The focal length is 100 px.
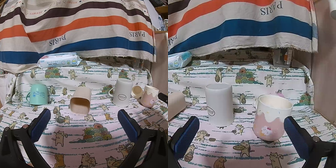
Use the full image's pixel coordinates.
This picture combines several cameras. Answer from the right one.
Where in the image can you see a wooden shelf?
(329, 74)

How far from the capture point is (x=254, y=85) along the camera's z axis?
40.9 centimetres

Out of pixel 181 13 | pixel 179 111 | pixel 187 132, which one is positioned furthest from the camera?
pixel 181 13

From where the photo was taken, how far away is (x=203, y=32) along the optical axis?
1.181 feet

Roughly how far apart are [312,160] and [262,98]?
0.203 m

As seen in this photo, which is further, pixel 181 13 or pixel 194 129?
pixel 181 13

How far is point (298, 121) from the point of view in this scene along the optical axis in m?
0.302

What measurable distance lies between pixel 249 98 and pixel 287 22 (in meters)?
0.330

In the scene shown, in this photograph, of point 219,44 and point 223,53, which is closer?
point 219,44

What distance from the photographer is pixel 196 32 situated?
0.359 metres

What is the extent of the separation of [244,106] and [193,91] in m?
0.225

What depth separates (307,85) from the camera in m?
0.432

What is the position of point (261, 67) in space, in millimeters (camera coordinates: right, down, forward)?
(36, -64, 395)

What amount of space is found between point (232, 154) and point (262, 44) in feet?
1.285

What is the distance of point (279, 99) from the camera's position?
0.857 ft

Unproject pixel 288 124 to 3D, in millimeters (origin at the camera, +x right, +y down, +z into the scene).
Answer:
(40, 43, 99)

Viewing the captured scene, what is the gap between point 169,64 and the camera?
1.061 ft

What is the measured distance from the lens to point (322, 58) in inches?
13.34

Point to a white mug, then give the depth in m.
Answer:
[219, 105], 0.248 m
